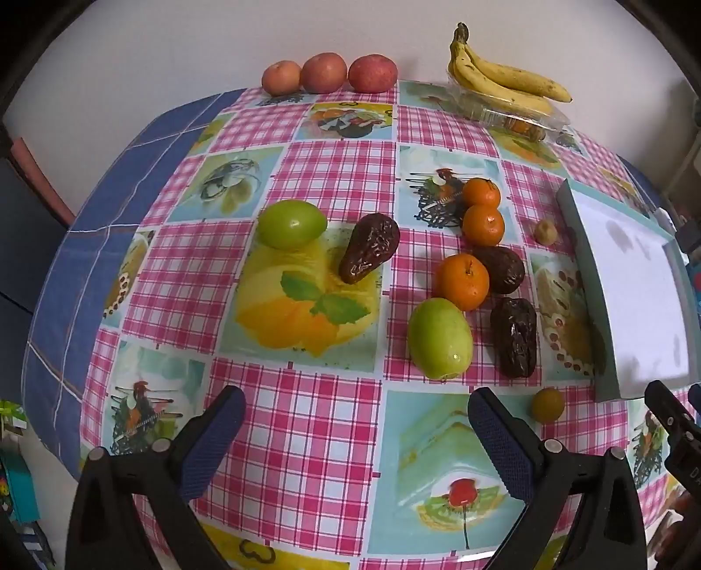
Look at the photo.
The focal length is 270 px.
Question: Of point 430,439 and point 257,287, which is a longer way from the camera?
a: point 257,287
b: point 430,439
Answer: a

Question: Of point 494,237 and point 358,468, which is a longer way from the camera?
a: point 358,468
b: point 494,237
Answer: b

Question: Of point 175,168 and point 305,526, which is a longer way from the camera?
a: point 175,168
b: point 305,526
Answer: a

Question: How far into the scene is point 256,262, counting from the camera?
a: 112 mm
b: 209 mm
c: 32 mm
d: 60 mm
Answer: b

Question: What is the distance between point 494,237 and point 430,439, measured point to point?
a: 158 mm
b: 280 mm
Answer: a

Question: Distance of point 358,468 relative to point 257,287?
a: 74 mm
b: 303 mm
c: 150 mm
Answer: c

